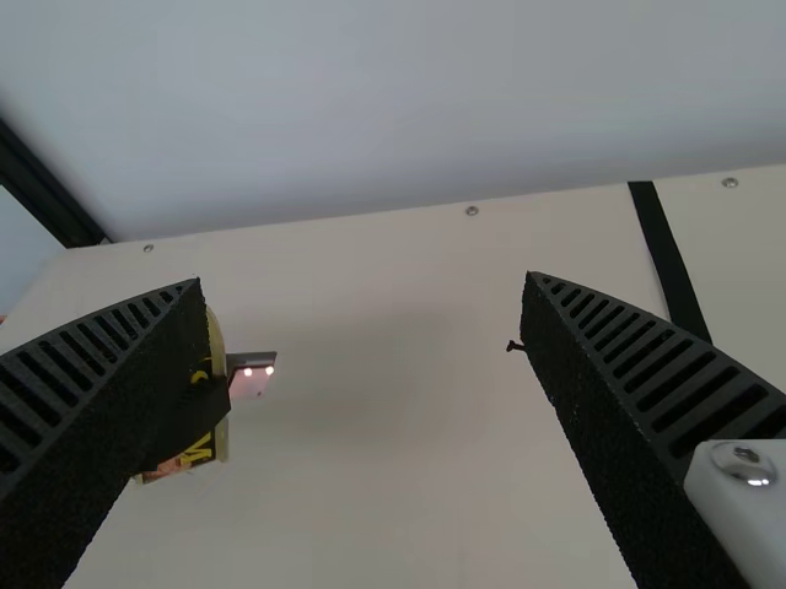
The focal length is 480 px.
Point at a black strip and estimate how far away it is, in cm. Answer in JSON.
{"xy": [26, 177], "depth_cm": 61.6}
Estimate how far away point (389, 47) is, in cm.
48.1
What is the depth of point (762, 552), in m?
0.053
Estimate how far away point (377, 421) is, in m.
0.404
